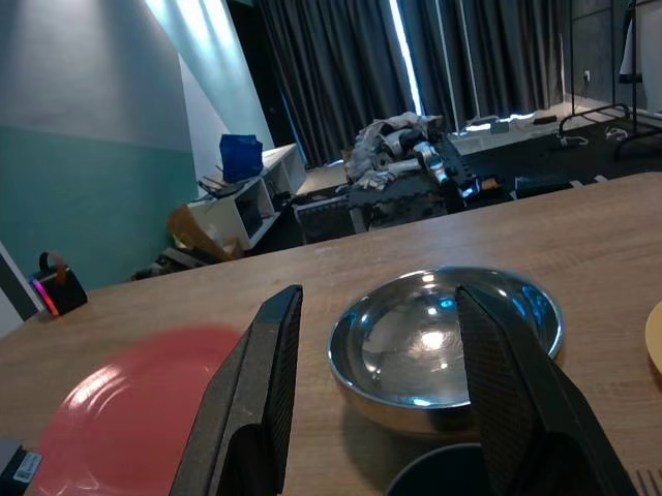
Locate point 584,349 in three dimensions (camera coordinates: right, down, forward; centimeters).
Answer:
(19.7, 8.3, 32.7)

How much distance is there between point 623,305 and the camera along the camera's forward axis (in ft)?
1.179

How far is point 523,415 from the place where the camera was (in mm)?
69

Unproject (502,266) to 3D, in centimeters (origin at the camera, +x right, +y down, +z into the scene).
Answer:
(19.2, 2.5, 47.5)

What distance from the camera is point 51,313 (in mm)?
800

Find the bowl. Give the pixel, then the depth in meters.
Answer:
[444,342], 0.325 meters

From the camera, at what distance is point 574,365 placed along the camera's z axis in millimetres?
317

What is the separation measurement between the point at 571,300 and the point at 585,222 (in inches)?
6.81

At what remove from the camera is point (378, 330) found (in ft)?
1.113

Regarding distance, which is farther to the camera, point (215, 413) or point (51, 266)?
point (51, 266)

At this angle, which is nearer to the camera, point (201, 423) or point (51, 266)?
point (201, 423)

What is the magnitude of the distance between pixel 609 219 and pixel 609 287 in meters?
0.154

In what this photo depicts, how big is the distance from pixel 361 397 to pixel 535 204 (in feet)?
1.532

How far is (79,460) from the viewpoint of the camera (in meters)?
0.375

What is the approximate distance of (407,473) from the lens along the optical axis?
8.13 inches

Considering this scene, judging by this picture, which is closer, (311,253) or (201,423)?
(201,423)

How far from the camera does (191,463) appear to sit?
0.062m
